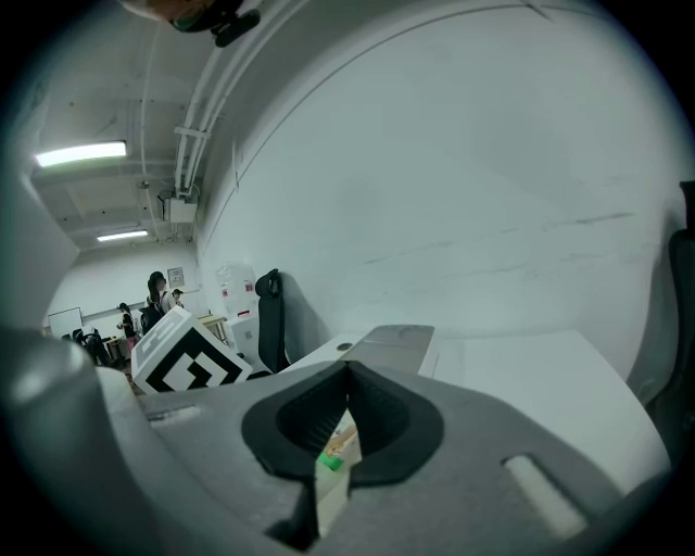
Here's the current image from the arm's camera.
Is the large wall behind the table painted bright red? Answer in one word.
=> No
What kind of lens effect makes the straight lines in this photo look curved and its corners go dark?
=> Fisheye (wide-angle) distortion
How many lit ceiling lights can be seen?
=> Two
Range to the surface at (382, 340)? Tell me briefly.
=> Close to 0.432 m.
